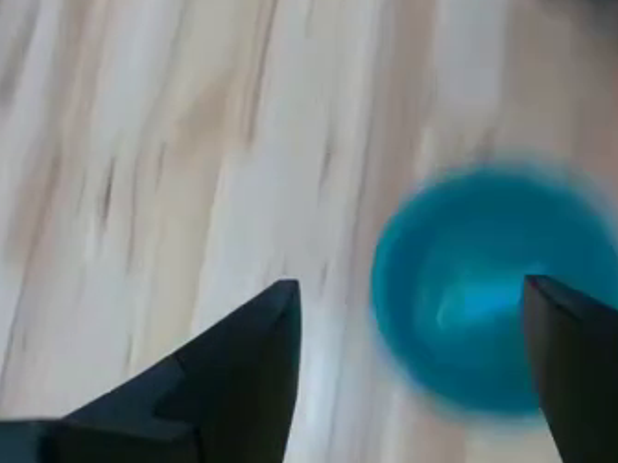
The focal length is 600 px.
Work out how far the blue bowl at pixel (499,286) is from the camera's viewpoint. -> Close to 30.5 centimeters.
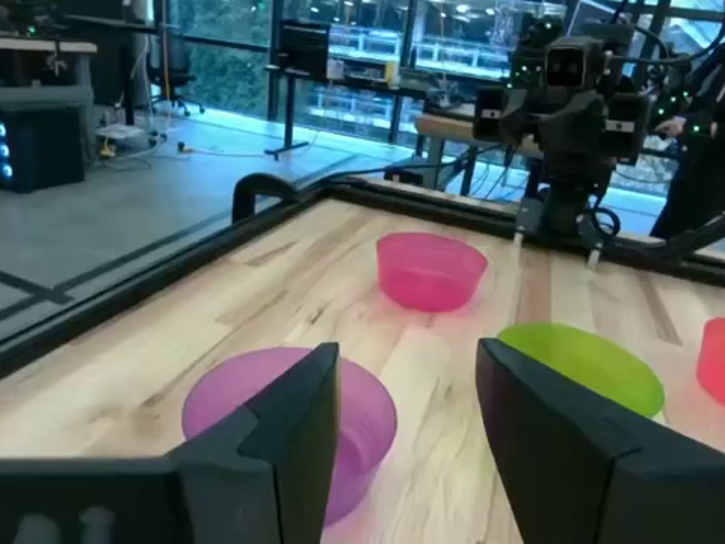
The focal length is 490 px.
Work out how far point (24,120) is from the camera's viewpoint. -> Close to 301.8 centimeters.
